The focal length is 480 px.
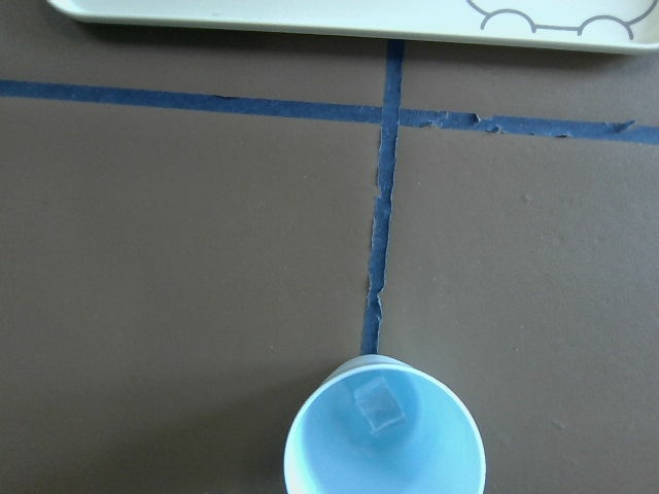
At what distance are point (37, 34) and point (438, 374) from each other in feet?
1.01

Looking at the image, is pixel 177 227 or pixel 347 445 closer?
pixel 347 445

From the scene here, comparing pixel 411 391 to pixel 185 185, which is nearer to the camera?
pixel 411 391

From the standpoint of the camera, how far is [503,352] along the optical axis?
262 millimetres

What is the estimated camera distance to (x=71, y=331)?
0.27 metres

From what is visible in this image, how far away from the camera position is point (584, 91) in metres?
0.27

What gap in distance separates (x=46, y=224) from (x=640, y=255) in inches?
13.29

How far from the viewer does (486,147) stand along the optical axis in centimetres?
26.8

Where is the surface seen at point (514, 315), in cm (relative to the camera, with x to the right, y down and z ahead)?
(10.1, 3.9, 26.3)

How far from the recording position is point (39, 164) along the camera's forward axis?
280 millimetres

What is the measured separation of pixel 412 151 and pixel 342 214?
53 mm

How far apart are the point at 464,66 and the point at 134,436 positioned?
282 millimetres

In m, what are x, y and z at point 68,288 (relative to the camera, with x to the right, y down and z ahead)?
(-0.152, 0.025, 0.275)

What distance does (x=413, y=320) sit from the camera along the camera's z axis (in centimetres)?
26.5

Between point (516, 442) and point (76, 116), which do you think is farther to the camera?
point (76, 116)

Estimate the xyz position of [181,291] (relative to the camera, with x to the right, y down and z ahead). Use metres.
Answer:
(-0.085, 0.026, 0.272)

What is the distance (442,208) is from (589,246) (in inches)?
3.27

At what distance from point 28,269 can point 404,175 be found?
225 mm

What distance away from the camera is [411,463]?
0.24 m

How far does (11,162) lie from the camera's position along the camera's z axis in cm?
28.1

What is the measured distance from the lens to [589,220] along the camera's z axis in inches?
10.37
